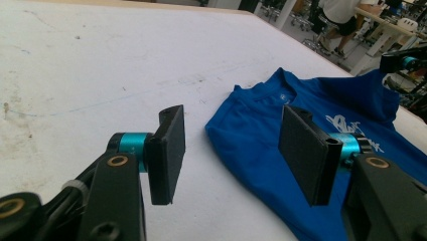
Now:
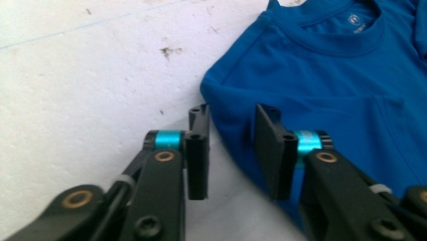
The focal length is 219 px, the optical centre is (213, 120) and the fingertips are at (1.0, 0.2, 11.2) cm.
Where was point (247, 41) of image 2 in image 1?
[225, 108]
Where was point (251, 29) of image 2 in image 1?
[226, 102]
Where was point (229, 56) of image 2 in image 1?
[216, 117]
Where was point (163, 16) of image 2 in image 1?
[171, 93]
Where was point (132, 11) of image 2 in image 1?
[151, 89]
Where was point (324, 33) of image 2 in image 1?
[268, 104]
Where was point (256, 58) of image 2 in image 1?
[231, 119]
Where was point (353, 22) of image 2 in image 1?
[283, 98]
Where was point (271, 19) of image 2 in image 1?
[237, 96]
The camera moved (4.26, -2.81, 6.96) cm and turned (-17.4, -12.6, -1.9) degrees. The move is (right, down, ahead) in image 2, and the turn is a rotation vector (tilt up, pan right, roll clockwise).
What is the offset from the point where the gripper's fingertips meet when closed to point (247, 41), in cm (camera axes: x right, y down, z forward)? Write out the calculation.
Same point in image 1: (225, 108)
Lens distortion: small
With the camera's turn undone = (225, 108) rotated by (17.4, 12.6, 1.9) degrees = (279, 37)
Parallax in x = 279 − 247 = 32 px
Pixels from centre = 279 − 213 = 66 px
Depth = (focal length × move right − pixels from centre × move ahead) ÷ parallax = (219 × 4.26 − 66 × 6.96) ÷ 32 = (932.94 − 459.36) ÷ 32 = 473.58 ÷ 32 = 14.8 cm
Right of the camera = (x − centre x) × depth ÷ focal length = (247 − 213) × 14.8 ÷ 219 = 2.3 cm
Down from the camera = (y − centre y) × depth ÷ focal length = (41 − 120) × 14.8 ÷ 219 = -5.3 cm
From the fingertips = (right, down, depth) − fingertips = (2.3, -5.3, 14.8) − (1.0, 0.2, 11.2) = (1.3, -5.5, 3.6) cm
Is that point where the fingertips would close? no
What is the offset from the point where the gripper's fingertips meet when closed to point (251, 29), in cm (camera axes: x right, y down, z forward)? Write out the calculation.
Same point in image 1: (226, 102)
Lens distortion: small
With the camera's turn undone = (226, 102) rotated by (17.4, 12.6, 1.9) degrees = (281, 30)
Parallax in x = 281 − 251 = 30 px
Pixels from centre = 281 − 213 = 68 px
Depth = (focal length × move right − pixels from centre × move ahead) ÷ parallax = (219 × 4.26 − 68 × 6.96) ÷ 30 = (932.94 − 473.28) ÷ 30 = 459.66 ÷ 30 = 15.3 cm
Right of the camera = (x − centre x) × depth ÷ focal length = (251 − 213) × 15.3 ÷ 219 = 2.7 cm
Down from the camera = (y − centre y) × depth ÷ focal length = (29 − 120) × 15.3 ÷ 219 = -6.4 cm
From the fingertips = (right, down, depth) − fingertips = (2.7, -6.4, 15.3) − (1.0, 0.2, 11.2) = (1.7, -6.6, 4.1) cm
Is that point where the fingertips would close? no
